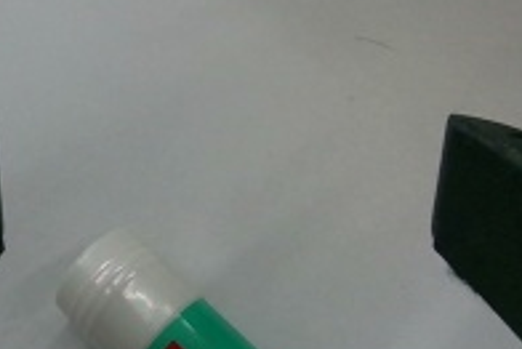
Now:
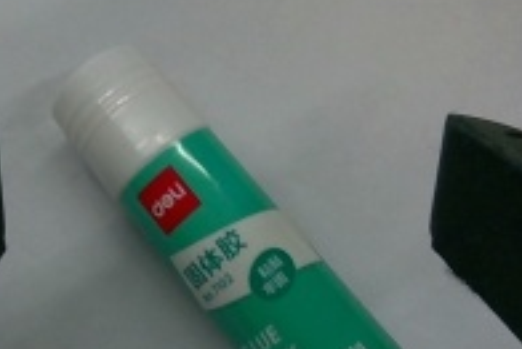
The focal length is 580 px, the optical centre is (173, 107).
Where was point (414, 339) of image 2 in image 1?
out of view
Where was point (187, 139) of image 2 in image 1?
[186, 313]
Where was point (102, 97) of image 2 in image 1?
[103, 281]
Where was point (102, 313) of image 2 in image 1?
out of view
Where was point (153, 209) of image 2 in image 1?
out of view
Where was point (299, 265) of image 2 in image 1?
out of view
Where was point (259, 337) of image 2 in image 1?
out of view
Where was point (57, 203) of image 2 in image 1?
out of view
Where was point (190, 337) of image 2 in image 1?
out of view
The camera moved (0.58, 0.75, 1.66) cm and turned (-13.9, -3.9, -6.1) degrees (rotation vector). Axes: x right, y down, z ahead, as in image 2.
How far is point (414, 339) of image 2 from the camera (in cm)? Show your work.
In image 1: out of view, so can't triangulate
Depth by eye: about 12.6 cm
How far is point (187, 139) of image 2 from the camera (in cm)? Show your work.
In image 1: (186, 313)
Lens distortion: small
With the camera's turn undone = (186, 313) rotated by (13.9, 3.9, 6.1) degrees = (210, 167)
Disparity in y = 167 - 139 = 28 px
Pixels from centre = 167 - 107 = 60 px
Depth = (focal length * move down - pixels from centre * move ahead) / disparity = (580 * 0.75 - 60 * 1.66) / 28 = (435 - 99.6) / 28 = 335.4 / 28 = 12.0 cm
